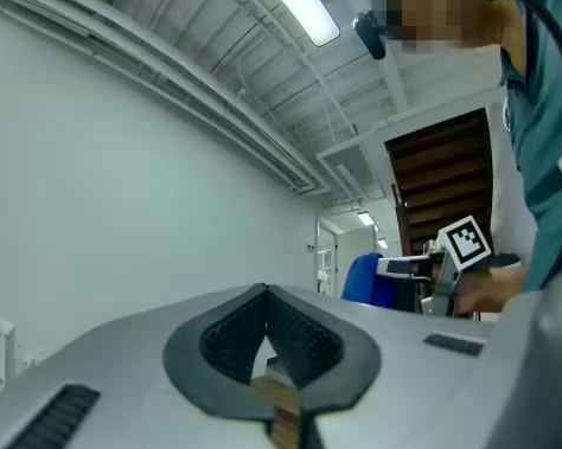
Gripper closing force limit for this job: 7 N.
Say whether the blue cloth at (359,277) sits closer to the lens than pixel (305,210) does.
yes

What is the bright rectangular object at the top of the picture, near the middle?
It is a lit ceiling light.

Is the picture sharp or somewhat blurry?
The picture is somewhat blurry, especially close to the camera.

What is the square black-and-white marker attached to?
A white, handheld-looking device

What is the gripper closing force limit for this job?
The gripper closing force limit is 7 N.

